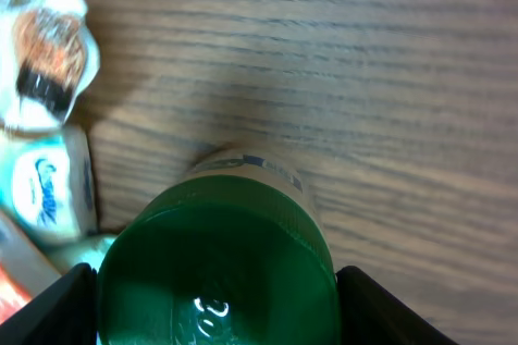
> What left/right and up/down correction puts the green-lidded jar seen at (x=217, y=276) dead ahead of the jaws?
0.2 cm to the left / 0.9 cm up.
